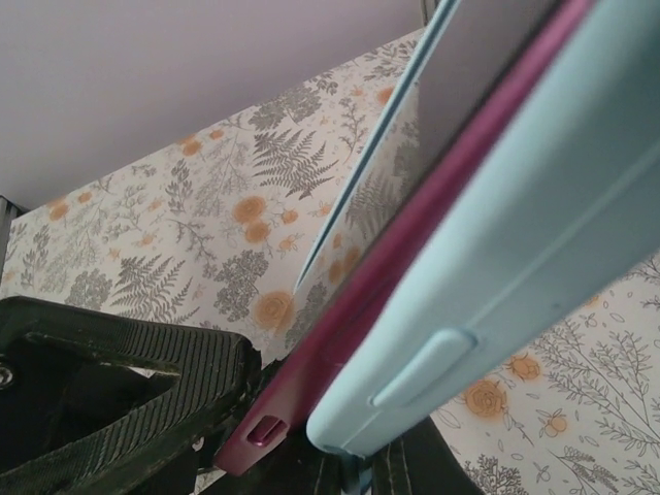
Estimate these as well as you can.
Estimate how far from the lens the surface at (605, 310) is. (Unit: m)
Depth: 0.33 m.
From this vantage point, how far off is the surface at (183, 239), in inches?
21 in, roughly.
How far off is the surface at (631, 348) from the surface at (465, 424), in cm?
Straight line: 14 cm.
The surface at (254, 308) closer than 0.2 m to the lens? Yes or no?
no
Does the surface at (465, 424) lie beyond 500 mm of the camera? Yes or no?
no
